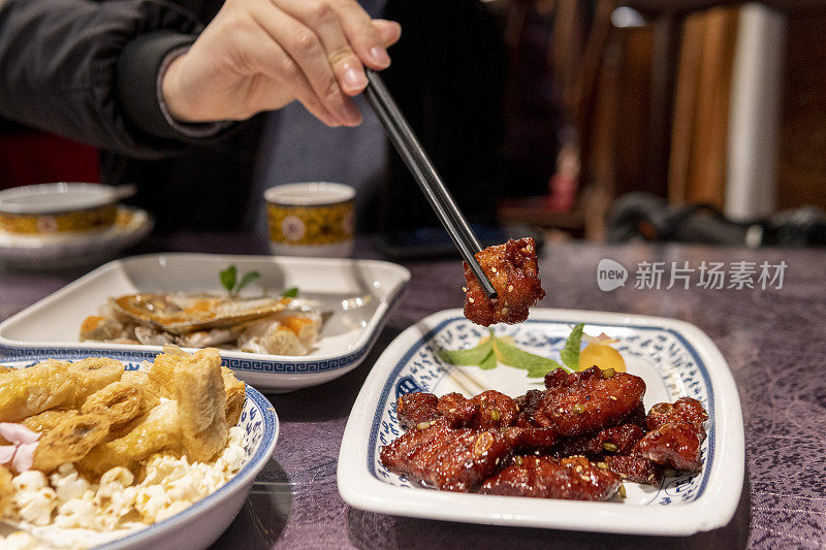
What depth does the camera see the sweet and sour pork rib @ 553,479 at?
a) 78.1 centimetres
b) 145.5 centimetres
c) 41.9 centimetres
d) 22.5 centimetres
c
From the camera, how far is the green herb garnish @ 503,356?
a) 38.1 centimetres
b) 86.9 centimetres
c) 57.6 centimetres
c
What's the overall length of the green herb garnish @ 503,356?
a) 19.5 centimetres
b) 9.0 centimetres
b
wondering how long the sweet and sour pork rib @ 553,479 is
a) 2.0 centimetres
b) 3.6 centimetres
c) 6.4 centimetres
c
